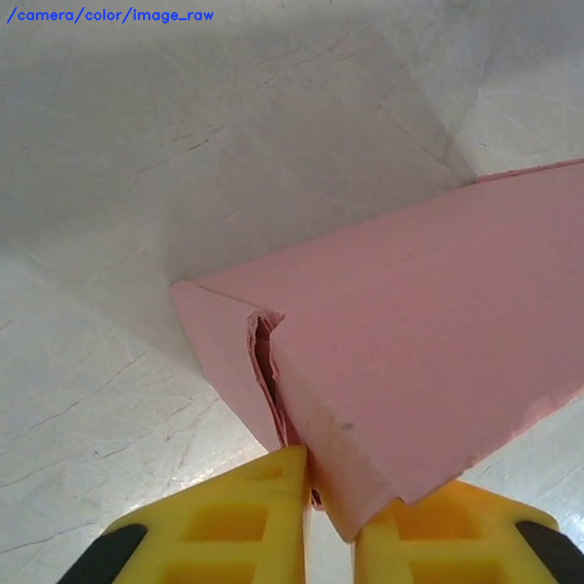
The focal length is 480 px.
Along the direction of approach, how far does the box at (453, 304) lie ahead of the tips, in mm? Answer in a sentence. That'd be 14 millimeters.
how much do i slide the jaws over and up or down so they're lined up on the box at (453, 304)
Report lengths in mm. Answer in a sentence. Shift 24 millimeters to the right and 30 millimeters up.
